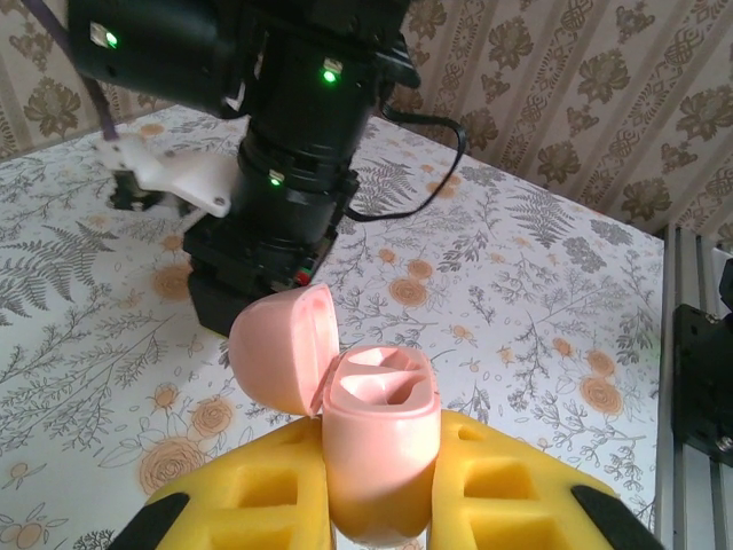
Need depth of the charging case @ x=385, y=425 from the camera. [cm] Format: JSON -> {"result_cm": 6.7}
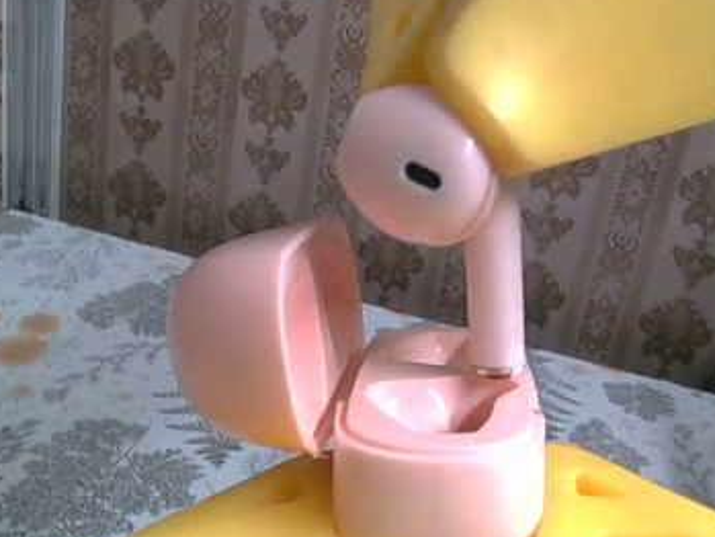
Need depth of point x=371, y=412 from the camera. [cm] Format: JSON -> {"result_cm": 7.7}
